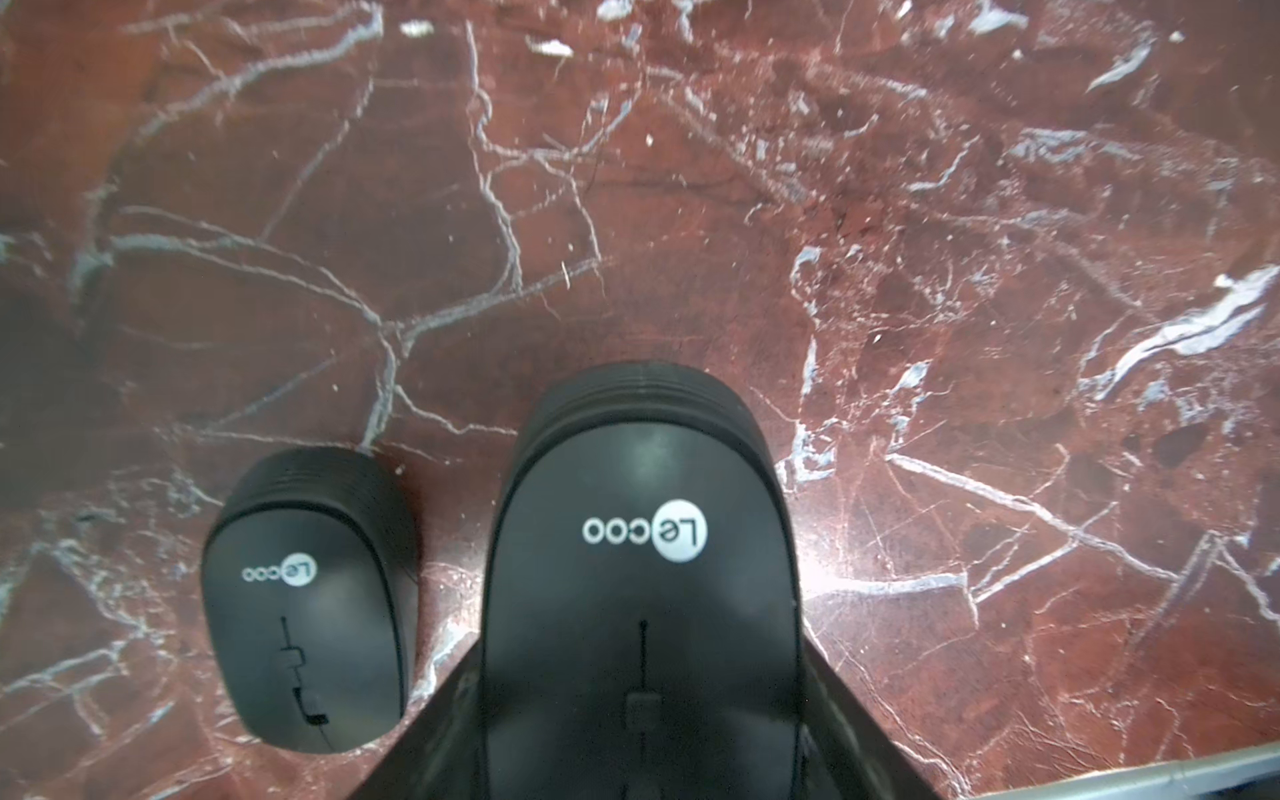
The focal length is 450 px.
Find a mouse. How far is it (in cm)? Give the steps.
Position in the image: (309, 562)
Opposite edges: (307, 752), (310, 447)
Size in pixels = sqrt((310 - 307)^2 + (752 - 447)^2) = 305 px
Physical size: about 9.6 cm
Distance = focal length * physical size / size in pixels = 450 * 9.6 / 305 = 14.2 cm
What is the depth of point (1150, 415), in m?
0.195
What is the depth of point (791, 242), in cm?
17.9
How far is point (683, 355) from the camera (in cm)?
17.6
